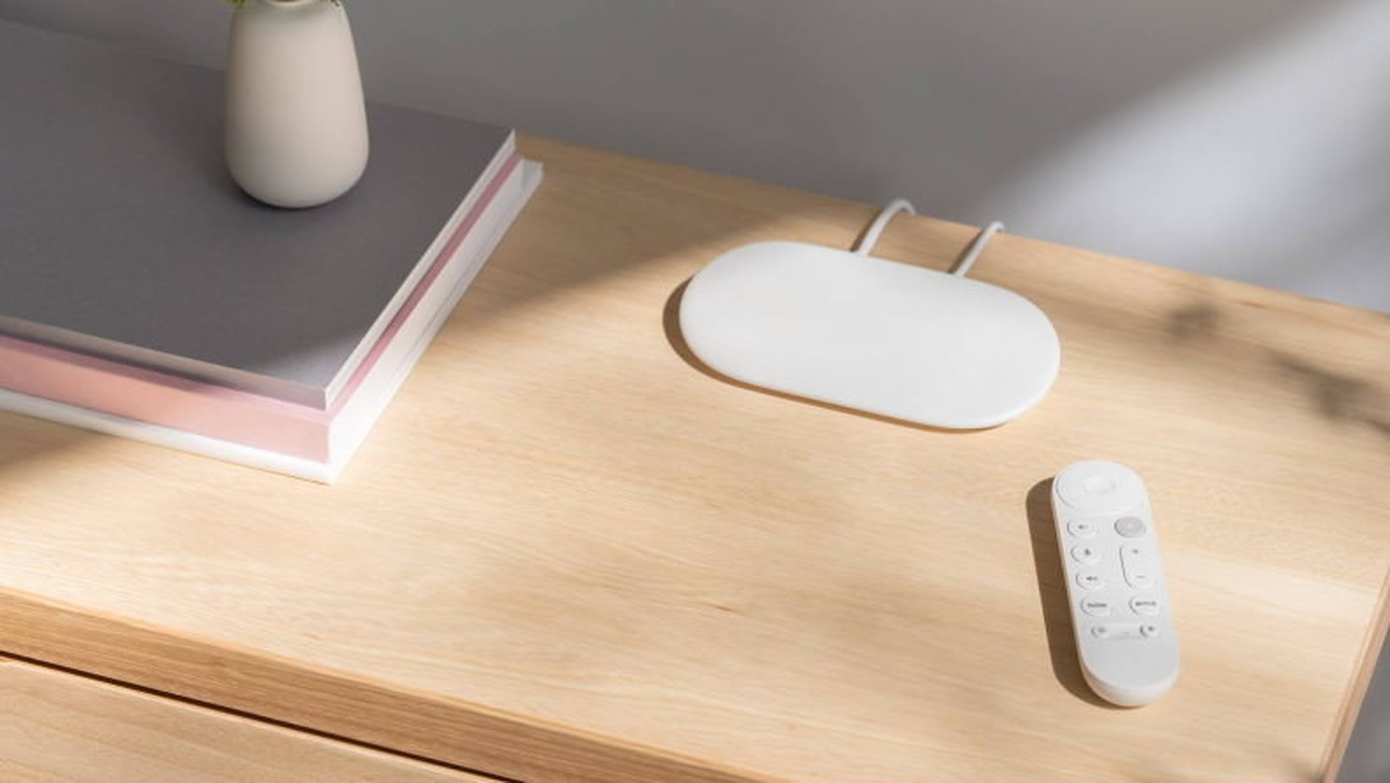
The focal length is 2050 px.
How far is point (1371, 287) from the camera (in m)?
0.951
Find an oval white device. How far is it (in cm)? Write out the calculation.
Position in the image: (871, 334)
Edge pixels: (681, 299), (1057, 369)
Apparent size = √((1057 − 681)² + (369 − 299)²) = 382 px
Real size ≈ 16.2 cm
Distance = focal length × real size / apparent size = 2050 × 16.2 / 382 = 86.9 cm
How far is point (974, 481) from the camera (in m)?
0.822
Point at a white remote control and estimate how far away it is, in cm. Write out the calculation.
Position in the image: (1115, 583)
Edge pixels: (1090, 460), (1139, 704)
Apparent size = √((1139 − 1090)² + (704 − 460)²) = 249 px
Real size ≈ 9.4 cm
Distance = focal length × real size / apparent size = 2050 × 9.4 / 249 = 77.4 cm
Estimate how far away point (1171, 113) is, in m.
0.926
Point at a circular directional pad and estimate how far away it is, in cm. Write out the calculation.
Position in the image: (1099, 487)
Edge pixels: (1057, 485), (1141, 490)
Apparent size = √((1141 − 1057)² + (490 − 485)²) = 84 px
Real size ≈ 3.3 cm
Distance = focal length × real size / apparent size = 2050 × 3.3 / 84 = 80.5 cm
